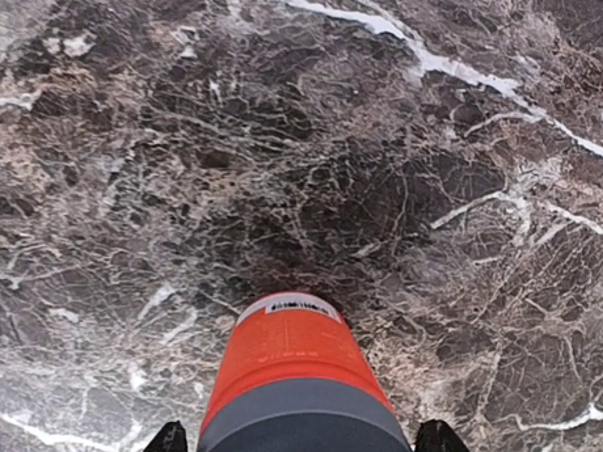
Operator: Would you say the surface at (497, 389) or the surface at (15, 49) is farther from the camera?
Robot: The surface at (497, 389).
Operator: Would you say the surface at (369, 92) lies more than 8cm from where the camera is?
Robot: Yes.
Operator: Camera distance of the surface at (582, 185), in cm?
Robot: 21cm.
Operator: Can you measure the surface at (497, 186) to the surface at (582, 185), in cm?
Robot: 6cm.
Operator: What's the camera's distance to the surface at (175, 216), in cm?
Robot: 20cm.
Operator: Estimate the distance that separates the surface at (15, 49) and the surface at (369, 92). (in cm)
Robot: 18cm.
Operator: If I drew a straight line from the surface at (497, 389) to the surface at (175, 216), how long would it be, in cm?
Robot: 19cm.
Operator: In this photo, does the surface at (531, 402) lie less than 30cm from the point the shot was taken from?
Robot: Yes.
